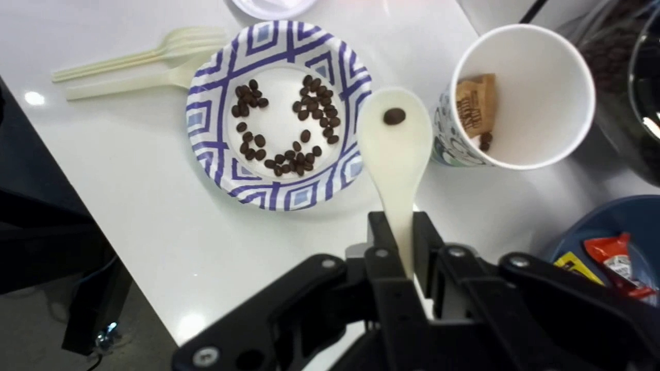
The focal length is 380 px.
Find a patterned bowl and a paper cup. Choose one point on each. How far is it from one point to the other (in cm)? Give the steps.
Patterned bowl: pixel (280, 50), depth ≈ 31.4 cm
Paper cup: pixel (544, 83), depth ≈ 25.6 cm
Gap across the image ≈ 19.1 cm
Depth gap = 31.4 − 25.6 = 5.8 cm
Distance = √(gap across the image² + depth gap²) = √(19.1² + 5.8²) = 20.0 cm
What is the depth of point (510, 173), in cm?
34.1
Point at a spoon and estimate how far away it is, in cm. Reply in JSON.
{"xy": [395, 145], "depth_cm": 16.8}
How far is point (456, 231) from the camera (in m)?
0.337
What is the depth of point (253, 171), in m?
0.324
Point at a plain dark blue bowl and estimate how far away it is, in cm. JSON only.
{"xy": [629, 214], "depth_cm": 30.9}
